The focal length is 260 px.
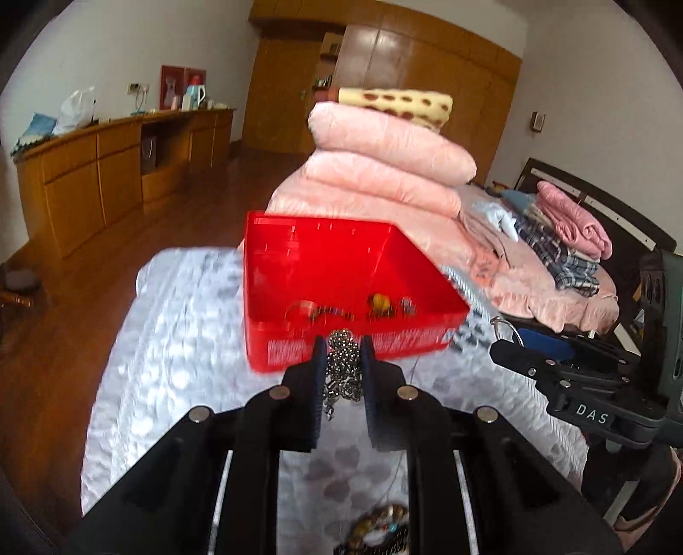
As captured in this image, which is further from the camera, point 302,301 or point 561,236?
point 561,236

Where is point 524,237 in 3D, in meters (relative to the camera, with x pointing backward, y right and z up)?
(-1.091, 0.919, 0.218)

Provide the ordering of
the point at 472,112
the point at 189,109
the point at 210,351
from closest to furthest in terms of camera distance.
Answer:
the point at 210,351 < the point at 189,109 < the point at 472,112

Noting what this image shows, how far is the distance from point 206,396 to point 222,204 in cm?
176.7

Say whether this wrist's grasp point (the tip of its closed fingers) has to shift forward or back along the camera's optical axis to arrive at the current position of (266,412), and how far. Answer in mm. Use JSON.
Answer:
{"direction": "back", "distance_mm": 63}

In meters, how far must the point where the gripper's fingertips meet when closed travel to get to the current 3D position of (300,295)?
0.221

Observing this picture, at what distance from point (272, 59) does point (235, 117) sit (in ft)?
3.525

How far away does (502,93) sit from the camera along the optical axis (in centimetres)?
234.7

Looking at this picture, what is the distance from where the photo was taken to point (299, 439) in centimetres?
6.3

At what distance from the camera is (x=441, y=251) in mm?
811

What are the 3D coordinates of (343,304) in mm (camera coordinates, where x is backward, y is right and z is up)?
(-348, 0, -32)

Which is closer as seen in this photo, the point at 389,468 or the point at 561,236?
the point at 389,468

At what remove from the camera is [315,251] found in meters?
0.435

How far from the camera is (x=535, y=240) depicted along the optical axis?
1.008m

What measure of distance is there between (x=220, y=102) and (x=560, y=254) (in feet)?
12.034

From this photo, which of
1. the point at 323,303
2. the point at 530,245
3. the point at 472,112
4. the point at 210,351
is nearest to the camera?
the point at 210,351

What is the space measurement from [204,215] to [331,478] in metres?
1.672

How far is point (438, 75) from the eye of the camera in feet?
7.822

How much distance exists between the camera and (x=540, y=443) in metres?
0.206

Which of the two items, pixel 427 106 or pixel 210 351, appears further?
pixel 427 106

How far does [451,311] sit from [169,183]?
2008 mm

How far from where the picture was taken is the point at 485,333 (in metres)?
0.362

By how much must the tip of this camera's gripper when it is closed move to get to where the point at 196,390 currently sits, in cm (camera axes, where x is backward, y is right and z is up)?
(-6.9, -13.6, -6.7)

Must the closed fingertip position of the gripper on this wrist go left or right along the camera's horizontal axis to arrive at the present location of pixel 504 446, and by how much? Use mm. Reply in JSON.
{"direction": "right", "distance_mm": 45}

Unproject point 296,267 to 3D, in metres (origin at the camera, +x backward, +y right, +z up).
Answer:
(-0.392, -0.070, 0.020)

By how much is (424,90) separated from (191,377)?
3582mm

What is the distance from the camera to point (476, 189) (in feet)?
6.722
